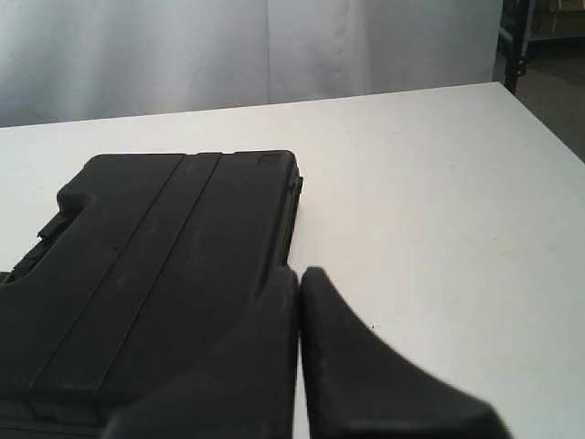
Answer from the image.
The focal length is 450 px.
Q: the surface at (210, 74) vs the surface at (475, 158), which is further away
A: surface at (210, 74)
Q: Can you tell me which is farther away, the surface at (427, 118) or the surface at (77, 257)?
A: surface at (427, 118)
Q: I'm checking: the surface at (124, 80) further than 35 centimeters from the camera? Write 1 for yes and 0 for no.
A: 1
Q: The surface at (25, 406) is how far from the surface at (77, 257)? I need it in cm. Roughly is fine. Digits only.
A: 12
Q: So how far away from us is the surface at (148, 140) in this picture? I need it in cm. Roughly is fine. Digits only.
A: 62
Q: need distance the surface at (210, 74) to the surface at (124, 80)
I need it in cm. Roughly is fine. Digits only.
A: 15
